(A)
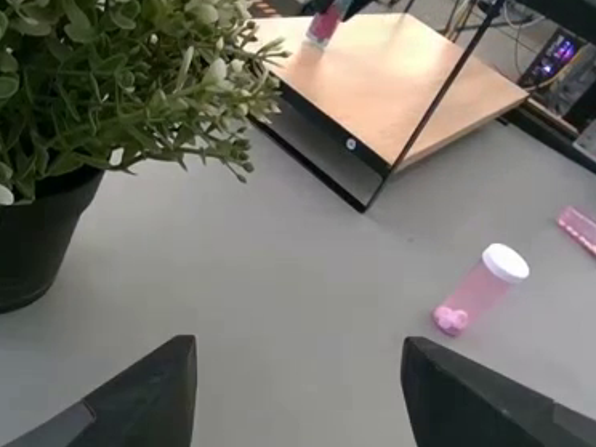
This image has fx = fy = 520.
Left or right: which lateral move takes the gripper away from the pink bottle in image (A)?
Left.
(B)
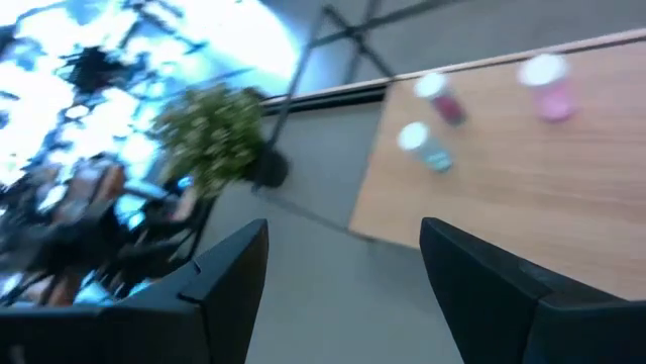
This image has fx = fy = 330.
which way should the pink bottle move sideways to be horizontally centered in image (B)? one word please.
Left.
